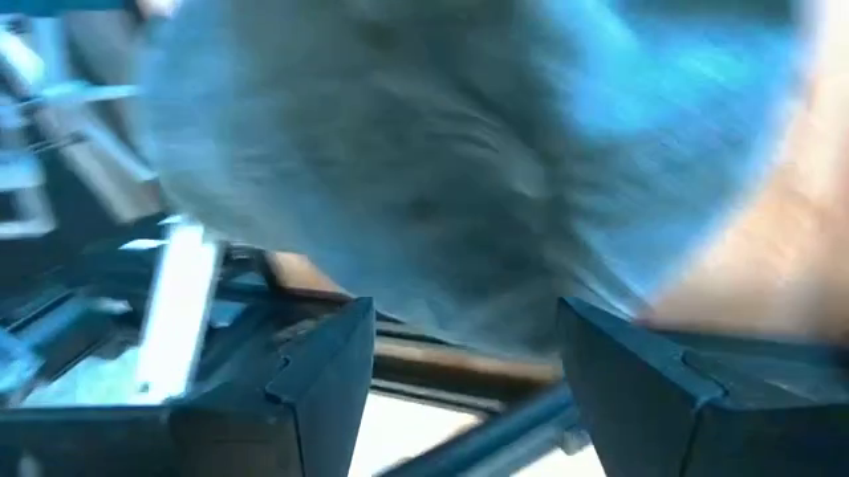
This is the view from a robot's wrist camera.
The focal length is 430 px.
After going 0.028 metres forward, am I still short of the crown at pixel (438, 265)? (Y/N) Y
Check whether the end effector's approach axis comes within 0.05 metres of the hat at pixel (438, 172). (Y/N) Y
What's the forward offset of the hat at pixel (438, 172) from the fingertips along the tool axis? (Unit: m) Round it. 0.05
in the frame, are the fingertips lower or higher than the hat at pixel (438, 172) lower
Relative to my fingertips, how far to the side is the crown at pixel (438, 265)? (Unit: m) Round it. left: 0.01
